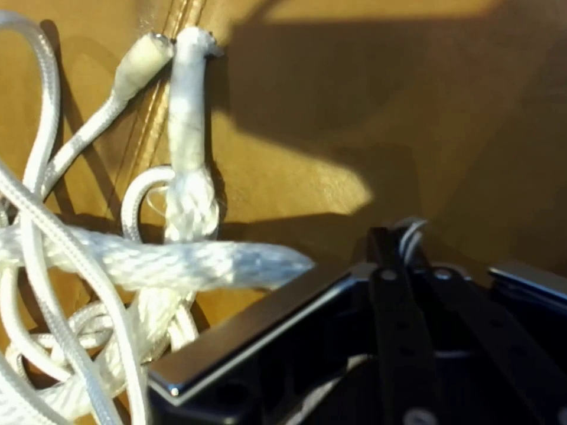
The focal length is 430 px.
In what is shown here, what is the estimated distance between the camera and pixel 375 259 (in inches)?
5.76

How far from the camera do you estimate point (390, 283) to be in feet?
0.396

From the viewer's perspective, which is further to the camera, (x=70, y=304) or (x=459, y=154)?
(x=70, y=304)

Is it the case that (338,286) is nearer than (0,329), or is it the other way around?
(338,286)

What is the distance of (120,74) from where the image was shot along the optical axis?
7.07 inches

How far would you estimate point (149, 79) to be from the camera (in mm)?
184

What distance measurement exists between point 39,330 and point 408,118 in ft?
0.644

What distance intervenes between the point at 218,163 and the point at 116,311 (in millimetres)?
70

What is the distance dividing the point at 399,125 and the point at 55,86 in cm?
14.3

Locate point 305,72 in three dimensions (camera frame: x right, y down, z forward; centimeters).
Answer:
(0.9, -5.6, 17.2)

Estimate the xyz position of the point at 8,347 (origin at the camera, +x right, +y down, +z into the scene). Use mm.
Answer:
(-130, 65, 218)

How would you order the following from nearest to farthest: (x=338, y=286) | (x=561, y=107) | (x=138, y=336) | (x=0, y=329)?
(x=338, y=286) < (x=561, y=107) < (x=138, y=336) < (x=0, y=329)

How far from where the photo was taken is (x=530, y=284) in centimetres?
11.4

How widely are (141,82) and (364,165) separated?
9.7 centimetres

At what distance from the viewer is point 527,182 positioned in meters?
0.165

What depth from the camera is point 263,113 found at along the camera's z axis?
0.583 feet

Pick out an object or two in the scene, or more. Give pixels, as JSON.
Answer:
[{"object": "braided rope", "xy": [177, 263]}, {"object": "thin white strand", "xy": [404, 242]}]

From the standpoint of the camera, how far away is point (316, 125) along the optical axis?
176 mm
